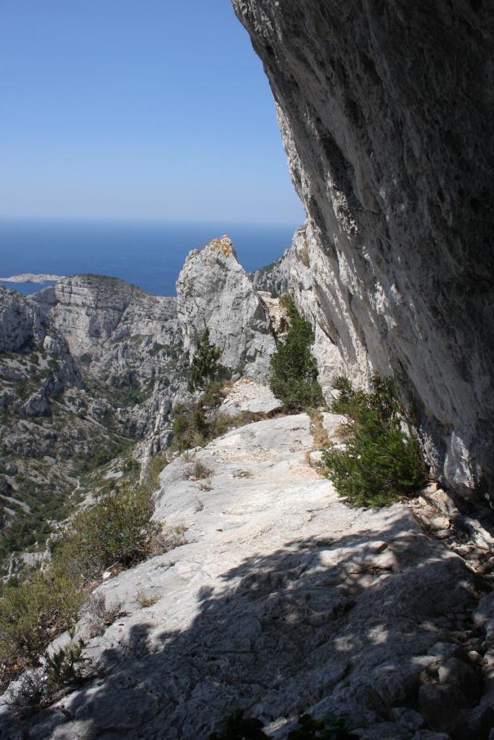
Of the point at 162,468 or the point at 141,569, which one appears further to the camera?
the point at 162,468

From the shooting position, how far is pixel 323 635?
4.49m

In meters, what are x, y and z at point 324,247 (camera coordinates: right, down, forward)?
(1.45, -2.32, 9.21)

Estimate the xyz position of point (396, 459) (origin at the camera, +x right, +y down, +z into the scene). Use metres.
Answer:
(2.06, 1.23, 6.81)

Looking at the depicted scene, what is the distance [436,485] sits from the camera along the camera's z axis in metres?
6.52

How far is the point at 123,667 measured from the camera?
484 centimetres

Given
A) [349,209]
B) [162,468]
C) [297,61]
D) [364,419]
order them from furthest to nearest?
[162,468]
[364,419]
[349,209]
[297,61]

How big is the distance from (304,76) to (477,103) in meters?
2.13

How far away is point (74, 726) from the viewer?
4.14 metres

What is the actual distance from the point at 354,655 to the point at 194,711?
1376 millimetres

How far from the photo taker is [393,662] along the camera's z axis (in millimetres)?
3651

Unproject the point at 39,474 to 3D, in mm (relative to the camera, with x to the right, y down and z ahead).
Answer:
(-27084, 13653, 63444)

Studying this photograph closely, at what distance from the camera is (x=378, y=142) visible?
413cm

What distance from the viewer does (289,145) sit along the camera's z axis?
8.99 m

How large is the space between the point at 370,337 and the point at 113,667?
669 cm

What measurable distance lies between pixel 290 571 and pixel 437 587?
5.68ft

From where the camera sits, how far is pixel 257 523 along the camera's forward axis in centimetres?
756

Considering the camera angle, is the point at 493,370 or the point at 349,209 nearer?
the point at 493,370

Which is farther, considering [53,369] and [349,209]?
[53,369]

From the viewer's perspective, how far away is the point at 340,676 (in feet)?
12.4

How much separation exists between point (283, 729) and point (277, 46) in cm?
581

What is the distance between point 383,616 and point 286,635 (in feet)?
3.10

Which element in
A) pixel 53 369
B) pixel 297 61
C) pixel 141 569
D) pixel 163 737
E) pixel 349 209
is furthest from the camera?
pixel 53 369
